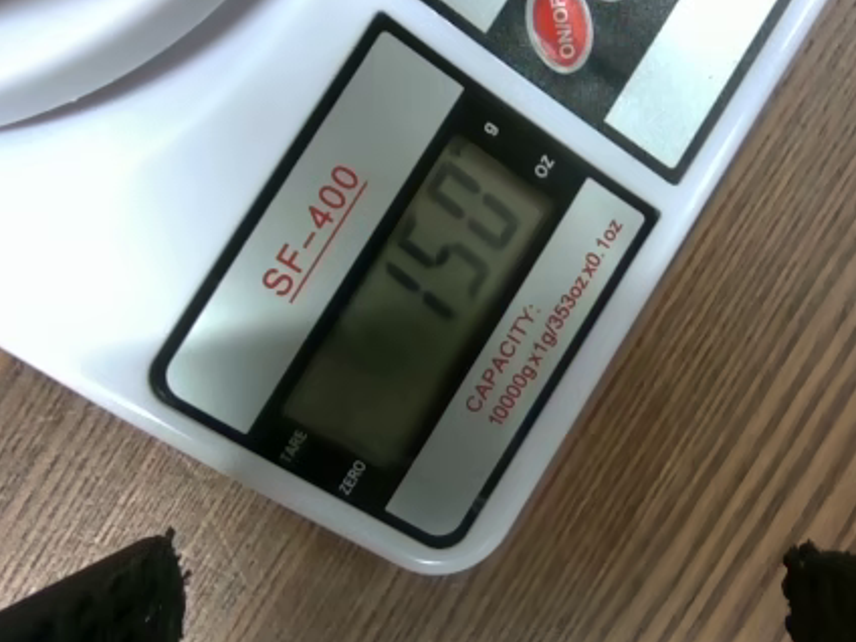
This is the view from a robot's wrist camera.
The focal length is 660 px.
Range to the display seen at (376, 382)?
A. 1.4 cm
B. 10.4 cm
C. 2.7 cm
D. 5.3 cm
B. 10.4 cm
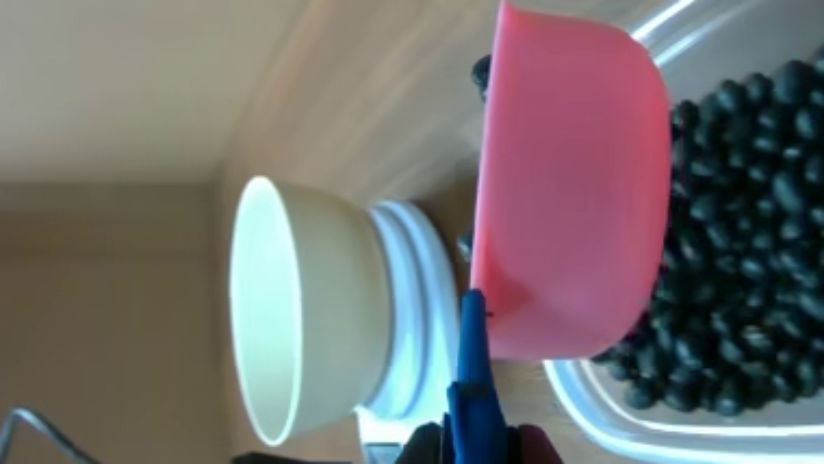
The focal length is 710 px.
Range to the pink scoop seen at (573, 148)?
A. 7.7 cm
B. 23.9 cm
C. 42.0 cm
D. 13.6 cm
D. 13.6 cm
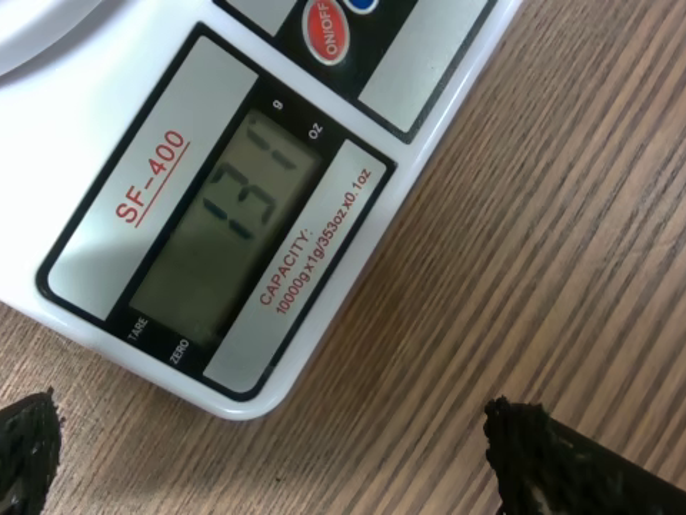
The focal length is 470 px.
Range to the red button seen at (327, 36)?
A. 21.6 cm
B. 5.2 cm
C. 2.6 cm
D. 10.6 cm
D. 10.6 cm
